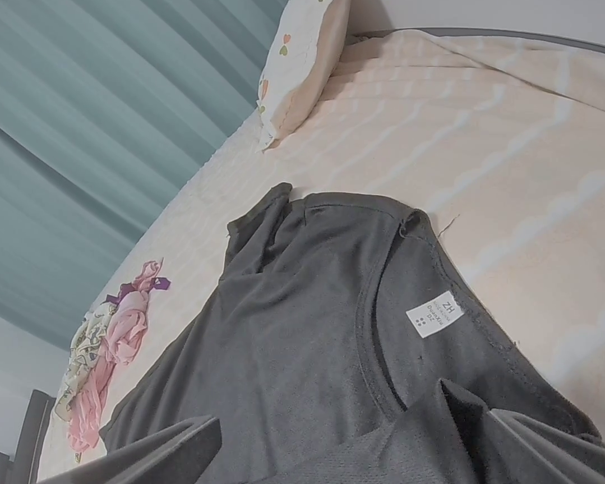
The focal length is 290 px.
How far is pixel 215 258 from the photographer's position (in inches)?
18.22

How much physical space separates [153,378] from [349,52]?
78.0cm

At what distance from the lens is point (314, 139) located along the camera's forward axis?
47.3 cm

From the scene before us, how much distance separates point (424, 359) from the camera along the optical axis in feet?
0.463

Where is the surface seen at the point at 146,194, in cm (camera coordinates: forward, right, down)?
(162.6, -91.3, -28.5)

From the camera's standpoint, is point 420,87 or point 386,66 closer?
point 420,87

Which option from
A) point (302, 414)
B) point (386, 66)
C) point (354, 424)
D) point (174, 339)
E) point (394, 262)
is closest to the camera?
point (354, 424)

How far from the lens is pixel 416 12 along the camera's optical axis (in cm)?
39.0

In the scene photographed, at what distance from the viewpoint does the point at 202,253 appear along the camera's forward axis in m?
0.522

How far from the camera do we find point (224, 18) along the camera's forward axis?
120.8 cm

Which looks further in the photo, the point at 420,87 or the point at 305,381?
the point at 420,87

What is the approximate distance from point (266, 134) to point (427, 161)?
0.430 m

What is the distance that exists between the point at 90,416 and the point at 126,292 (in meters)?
0.293

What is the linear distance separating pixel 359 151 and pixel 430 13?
268 mm

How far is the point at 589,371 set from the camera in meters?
0.082

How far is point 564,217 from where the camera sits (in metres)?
0.134

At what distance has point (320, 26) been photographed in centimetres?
46.3

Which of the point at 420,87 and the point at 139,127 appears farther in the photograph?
the point at 139,127

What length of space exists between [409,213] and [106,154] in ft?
5.782

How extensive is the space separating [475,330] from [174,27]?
165.4cm

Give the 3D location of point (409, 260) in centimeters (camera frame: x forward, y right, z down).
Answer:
(19.3, 7.4, 1.2)

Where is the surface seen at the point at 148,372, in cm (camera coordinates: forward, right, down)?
(38.9, -23.6, 18.8)

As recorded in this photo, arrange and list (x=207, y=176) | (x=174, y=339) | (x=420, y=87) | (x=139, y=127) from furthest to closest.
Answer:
(x=139, y=127) → (x=207, y=176) → (x=174, y=339) → (x=420, y=87)
